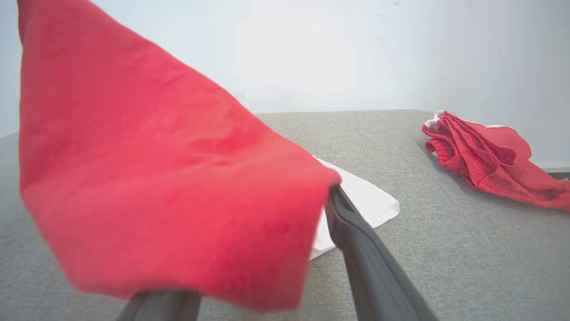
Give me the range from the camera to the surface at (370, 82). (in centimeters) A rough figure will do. 60 cm
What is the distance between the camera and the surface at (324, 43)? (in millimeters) 552 mm
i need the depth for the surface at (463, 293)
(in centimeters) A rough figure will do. 17 cm
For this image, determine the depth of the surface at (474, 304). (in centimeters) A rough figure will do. 16 cm
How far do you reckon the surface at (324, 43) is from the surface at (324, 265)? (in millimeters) 555 mm
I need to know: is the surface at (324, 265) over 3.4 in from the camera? yes
